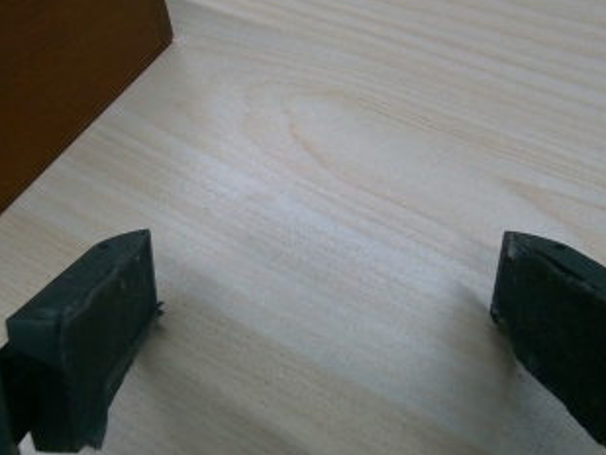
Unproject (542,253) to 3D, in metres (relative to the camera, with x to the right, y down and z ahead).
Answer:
(0.043, 0.005, 0.078)

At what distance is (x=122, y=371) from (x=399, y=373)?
5.9cm

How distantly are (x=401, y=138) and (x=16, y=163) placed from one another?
10.8 centimetres

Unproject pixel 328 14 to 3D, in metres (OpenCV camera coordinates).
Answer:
(0.009, -0.079, 0.157)

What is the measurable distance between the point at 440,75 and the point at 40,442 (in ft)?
0.469

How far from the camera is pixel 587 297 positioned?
67 millimetres

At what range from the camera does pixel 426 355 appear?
3.88 inches

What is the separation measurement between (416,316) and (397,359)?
1.2 cm

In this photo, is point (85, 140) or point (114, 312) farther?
point (85, 140)

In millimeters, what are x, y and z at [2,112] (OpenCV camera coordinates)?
(-74, -28, 101)

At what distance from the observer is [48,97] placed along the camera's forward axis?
111mm

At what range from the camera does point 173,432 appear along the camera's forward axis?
0.089 meters

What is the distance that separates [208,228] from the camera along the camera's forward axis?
113mm

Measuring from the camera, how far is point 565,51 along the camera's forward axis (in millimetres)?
149

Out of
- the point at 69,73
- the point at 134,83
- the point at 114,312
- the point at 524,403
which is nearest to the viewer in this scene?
the point at 114,312

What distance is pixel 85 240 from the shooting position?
110 millimetres

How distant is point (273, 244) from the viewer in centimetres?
11.1

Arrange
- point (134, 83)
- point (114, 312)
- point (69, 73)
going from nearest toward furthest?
point (114, 312)
point (69, 73)
point (134, 83)

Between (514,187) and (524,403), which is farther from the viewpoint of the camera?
(514,187)

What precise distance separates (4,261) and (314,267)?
3.14 inches

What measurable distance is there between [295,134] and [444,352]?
73 mm

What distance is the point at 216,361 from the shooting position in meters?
0.097
